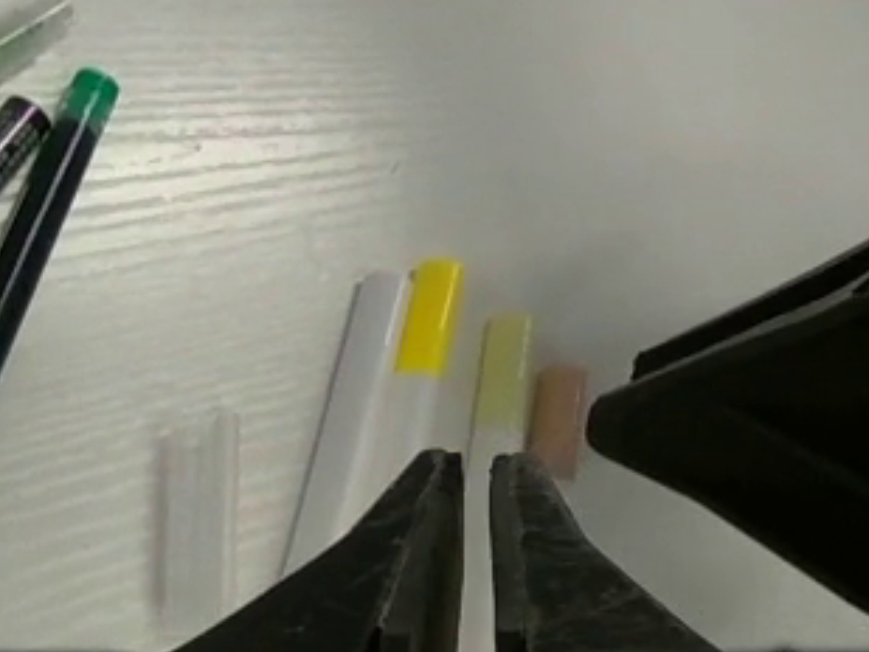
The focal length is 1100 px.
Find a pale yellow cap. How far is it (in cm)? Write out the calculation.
Position in the image: (437, 293)
Endpoints: (421, 371), (443, 261)
Span in pixels = √((443 − 421)² + (371 − 261)²) = 112 px
Physical span ≈ 2.8 cm
Distance from the camera = focal length × physical span ÷ span in pixels = 1100 × 2.8 ÷ 112 = 27.5 cm
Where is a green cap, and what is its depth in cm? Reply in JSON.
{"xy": [94, 94], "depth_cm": 22.8}
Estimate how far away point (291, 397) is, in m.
0.247
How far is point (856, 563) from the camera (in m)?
0.219
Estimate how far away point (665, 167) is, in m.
0.328
